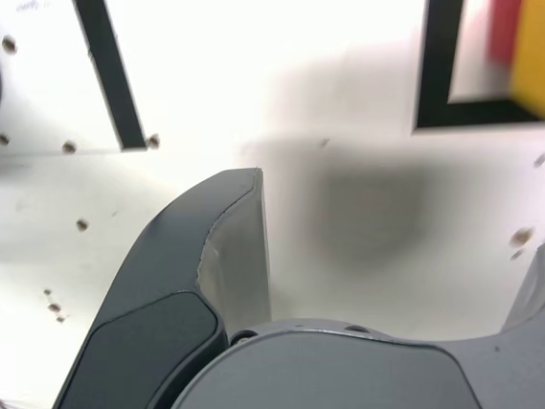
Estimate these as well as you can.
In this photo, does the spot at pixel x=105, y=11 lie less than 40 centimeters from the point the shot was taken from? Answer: Yes
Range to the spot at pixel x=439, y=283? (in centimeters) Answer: 27.9
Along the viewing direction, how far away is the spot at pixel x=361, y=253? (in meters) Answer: 0.274
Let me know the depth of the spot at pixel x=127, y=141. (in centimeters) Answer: 24.8
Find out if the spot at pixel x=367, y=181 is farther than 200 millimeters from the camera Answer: Yes
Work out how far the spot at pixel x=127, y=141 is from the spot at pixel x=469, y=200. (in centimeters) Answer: 22.7
